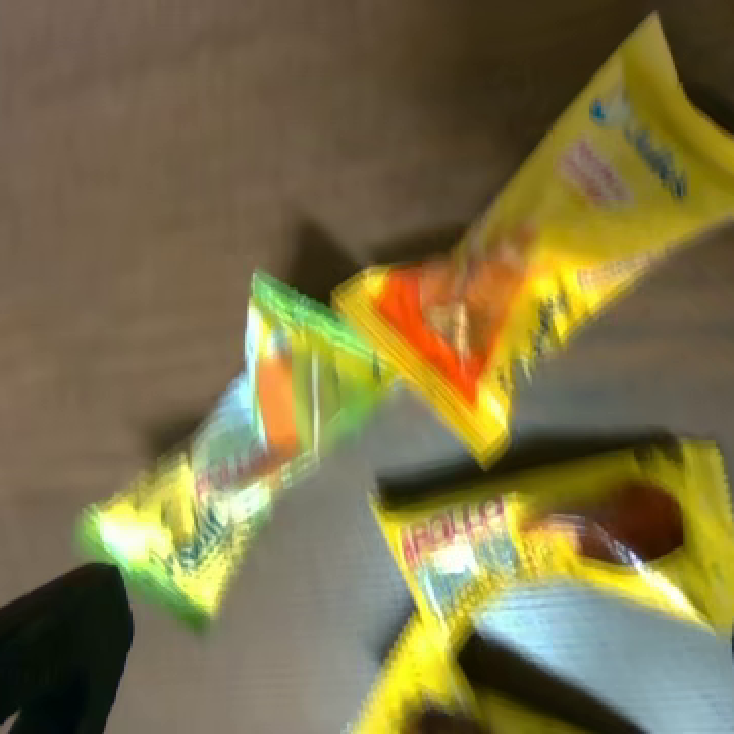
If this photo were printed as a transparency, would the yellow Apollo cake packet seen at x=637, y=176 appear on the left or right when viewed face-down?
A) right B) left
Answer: B)
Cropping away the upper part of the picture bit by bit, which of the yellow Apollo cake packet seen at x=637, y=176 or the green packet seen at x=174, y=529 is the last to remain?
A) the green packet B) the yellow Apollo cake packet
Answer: A)
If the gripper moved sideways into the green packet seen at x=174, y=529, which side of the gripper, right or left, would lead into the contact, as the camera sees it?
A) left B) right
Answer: A)
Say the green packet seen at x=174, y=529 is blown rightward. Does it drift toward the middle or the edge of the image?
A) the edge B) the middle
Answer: B)
